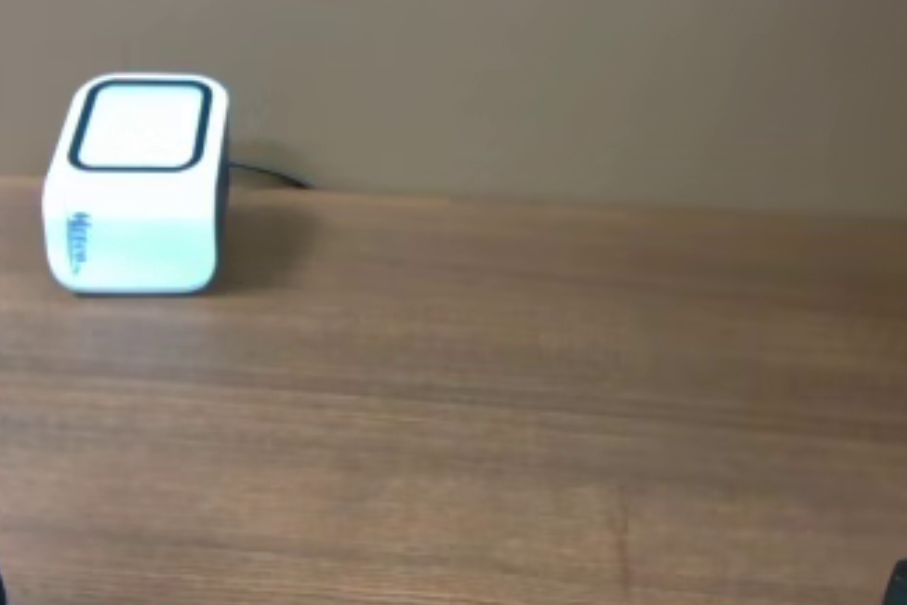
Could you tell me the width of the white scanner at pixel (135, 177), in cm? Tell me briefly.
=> The white scanner at pixel (135, 177) measures 9.3 cm across.
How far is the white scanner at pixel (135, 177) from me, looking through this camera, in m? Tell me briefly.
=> From the lens, the white scanner at pixel (135, 177) is about 0.480 m away.
